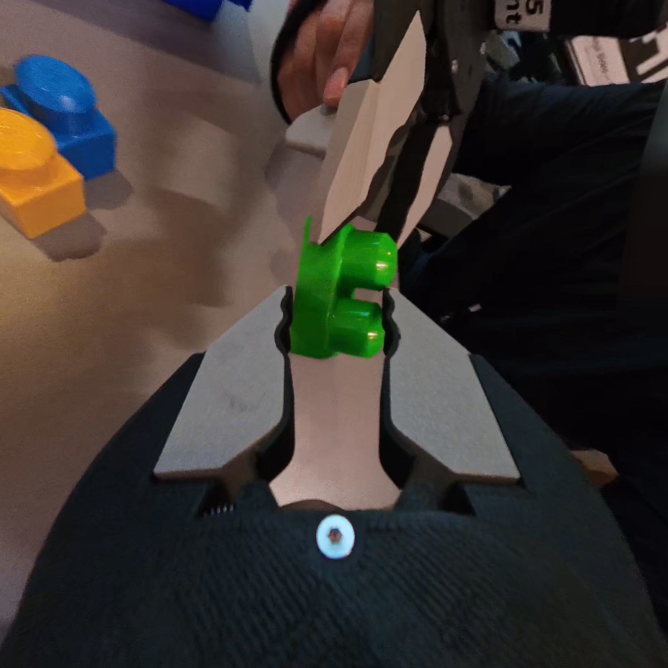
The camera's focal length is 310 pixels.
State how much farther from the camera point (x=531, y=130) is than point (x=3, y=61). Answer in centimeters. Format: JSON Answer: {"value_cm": 20.7}
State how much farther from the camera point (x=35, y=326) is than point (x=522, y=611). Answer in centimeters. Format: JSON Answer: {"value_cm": 12.1}
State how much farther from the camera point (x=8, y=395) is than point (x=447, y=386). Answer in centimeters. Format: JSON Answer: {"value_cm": 7.4}
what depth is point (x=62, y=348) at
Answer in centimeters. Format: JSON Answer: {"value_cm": 17.0}
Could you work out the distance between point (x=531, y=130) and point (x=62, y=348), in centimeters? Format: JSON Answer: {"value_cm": 51.6}
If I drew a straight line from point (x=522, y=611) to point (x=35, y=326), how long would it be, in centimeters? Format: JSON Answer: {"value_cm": 22.0}
